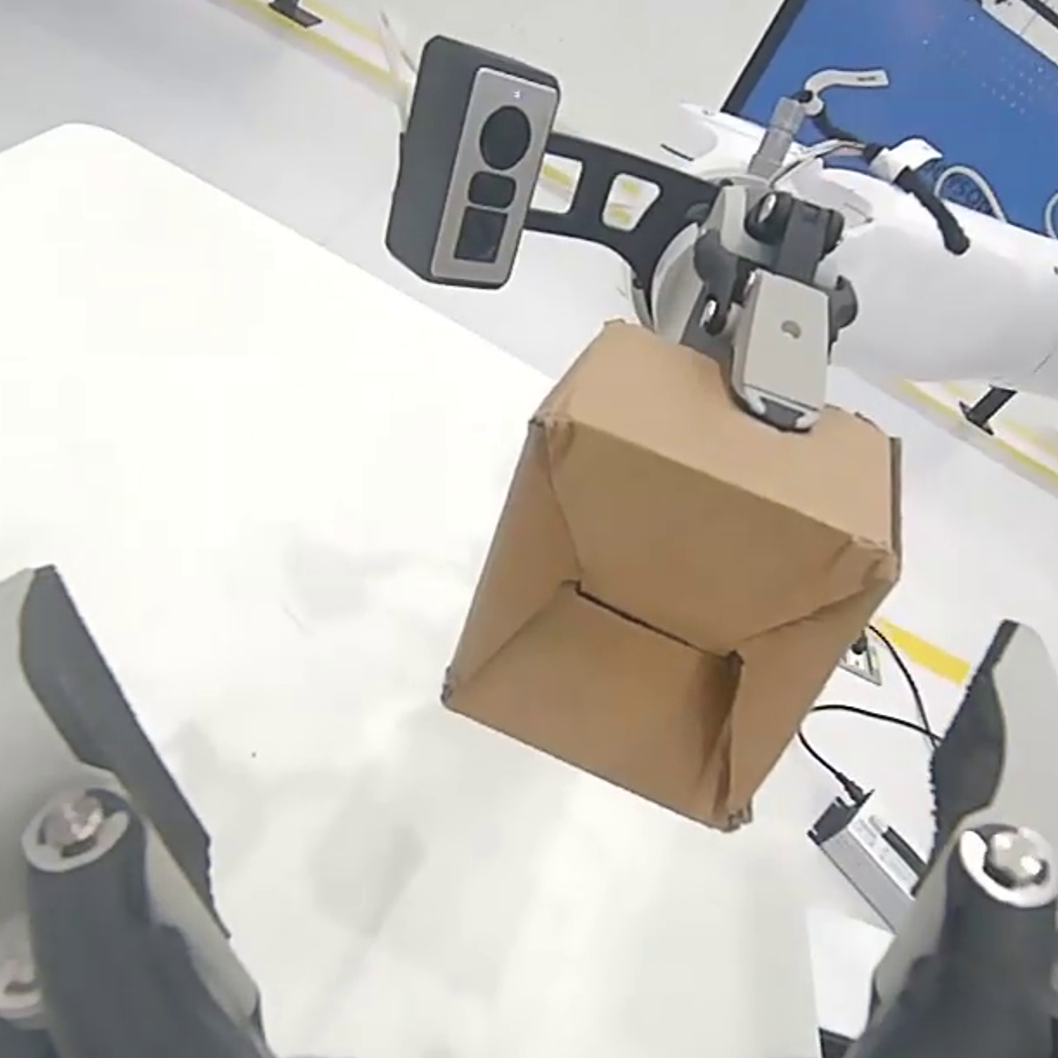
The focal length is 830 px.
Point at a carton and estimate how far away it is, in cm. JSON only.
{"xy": [700, 580], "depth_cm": 17.5}
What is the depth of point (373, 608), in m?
0.424
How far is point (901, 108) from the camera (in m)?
2.591
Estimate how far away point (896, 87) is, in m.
2.554
